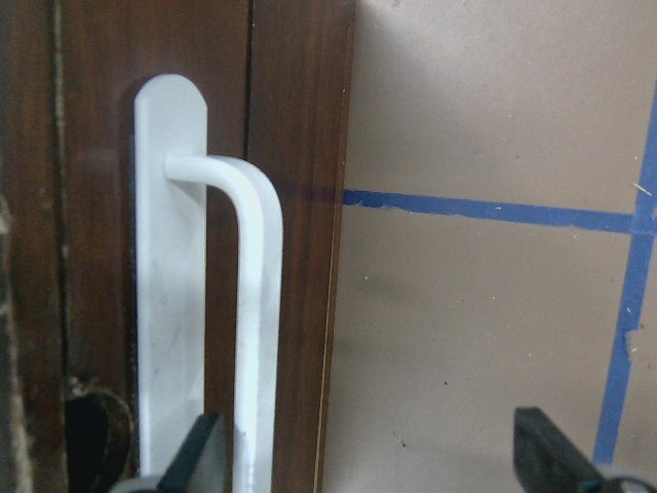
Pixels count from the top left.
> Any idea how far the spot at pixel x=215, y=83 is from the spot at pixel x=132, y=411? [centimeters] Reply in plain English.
Straight-line distance, the spot at pixel x=215, y=83 to the spot at pixel x=132, y=411: 10.5 centimeters.
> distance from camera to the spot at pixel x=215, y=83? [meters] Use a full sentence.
The z-distance from the camera to the spot at pixel x=215, y=83 is 0.156 meters.
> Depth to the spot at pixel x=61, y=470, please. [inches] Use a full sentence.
Along the camera's viewing axis, the spot at pixel x=61, y=470 is 4.6 inches out.
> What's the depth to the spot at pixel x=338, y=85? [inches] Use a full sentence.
Relative to the camera, the spot at pixel x=338, y=85 sits at a depth of 10.2 inches.
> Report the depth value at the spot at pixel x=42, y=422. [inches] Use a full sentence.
The z-distance from the camera to the spot at pixel x=42, y=422 is 4.4 inches.
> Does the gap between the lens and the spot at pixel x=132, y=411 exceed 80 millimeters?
Yes.
